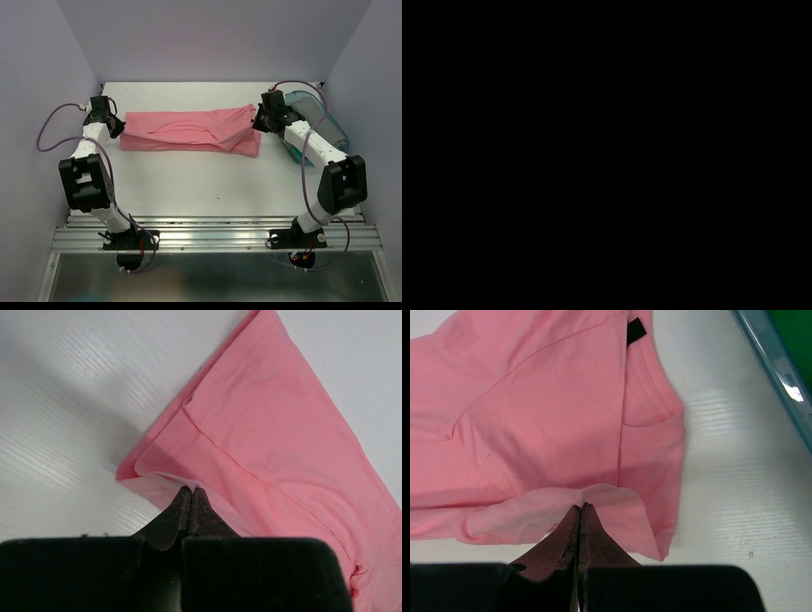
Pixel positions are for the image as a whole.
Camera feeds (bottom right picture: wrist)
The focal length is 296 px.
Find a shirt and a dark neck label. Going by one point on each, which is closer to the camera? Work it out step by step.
Shirt: at (540, 419), depth ≈ 29.0 cm
Dark neck label: at (634, 330), depth ≈ 25.1 cm
Depths: 25.1 < 29.0
Answer: dark neck label
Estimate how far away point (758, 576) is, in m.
0.258
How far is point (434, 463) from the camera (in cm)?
33.5
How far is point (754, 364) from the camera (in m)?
0.236
